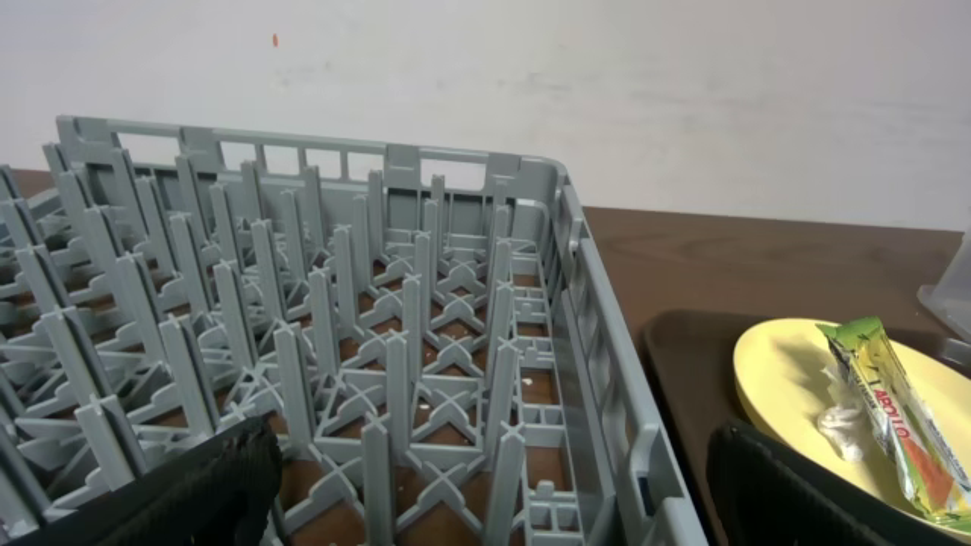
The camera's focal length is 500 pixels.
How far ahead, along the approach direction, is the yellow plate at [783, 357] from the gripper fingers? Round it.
Ignoring sideways offset, the yellow plate at [783, 357] is ahead of the fingertips along the tool axis by 24 centimetres.
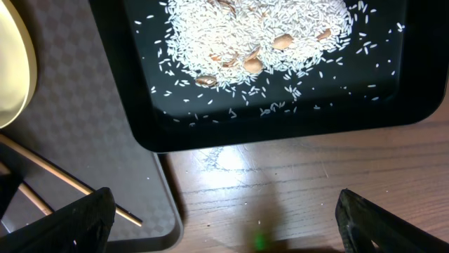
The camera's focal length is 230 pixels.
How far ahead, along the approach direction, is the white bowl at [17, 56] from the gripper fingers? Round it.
Ignoring sideways offset, the white bowl at [17, 56] is ahead of the fingertips along the tool axis by 18 centimetres.
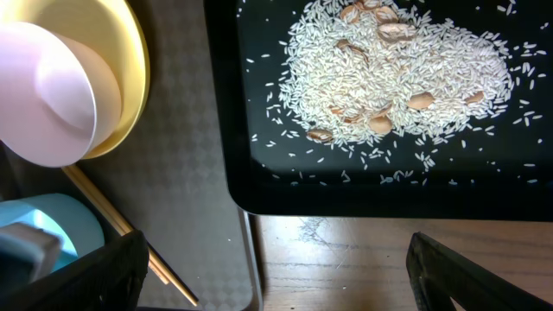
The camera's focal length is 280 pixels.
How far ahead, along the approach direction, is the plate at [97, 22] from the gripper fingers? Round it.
Ignoring sideways offset, the plate at [97, 22] is ahead of the fingertips along the tool axis by 20 centimetres.
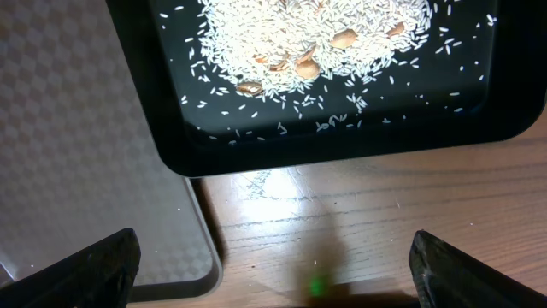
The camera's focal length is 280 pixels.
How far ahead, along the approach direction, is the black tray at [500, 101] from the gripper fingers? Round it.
Ignoring sideways offset, the black tray at [500, 101] is ahead of the fingertips along the tool axis by 13 centimetres.
